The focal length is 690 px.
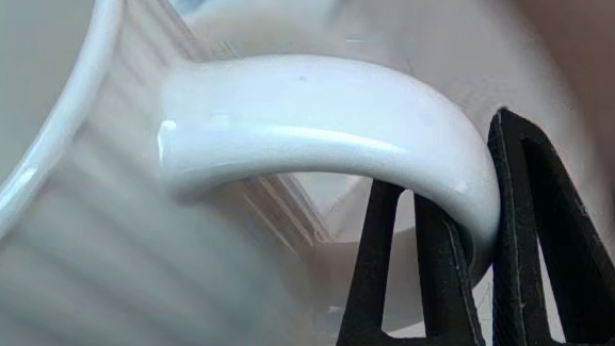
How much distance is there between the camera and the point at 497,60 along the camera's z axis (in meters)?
0.385

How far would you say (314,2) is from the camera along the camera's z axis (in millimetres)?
372

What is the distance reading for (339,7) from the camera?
375 millimetres

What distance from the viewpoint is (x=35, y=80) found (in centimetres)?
12.9

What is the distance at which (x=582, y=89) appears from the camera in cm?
58.7

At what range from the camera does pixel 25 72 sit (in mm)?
128
